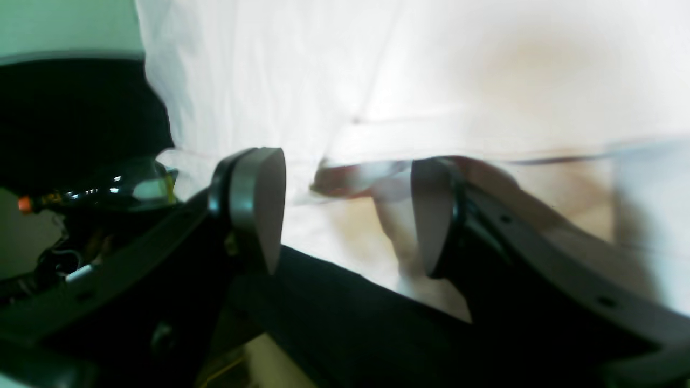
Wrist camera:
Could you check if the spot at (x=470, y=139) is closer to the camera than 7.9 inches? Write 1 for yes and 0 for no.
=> 1
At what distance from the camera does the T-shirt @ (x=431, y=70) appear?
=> ~4.6 inches
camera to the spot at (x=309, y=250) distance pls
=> ~8.8 inches
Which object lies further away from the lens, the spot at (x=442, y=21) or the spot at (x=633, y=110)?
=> the spot at (x=442, y=21)
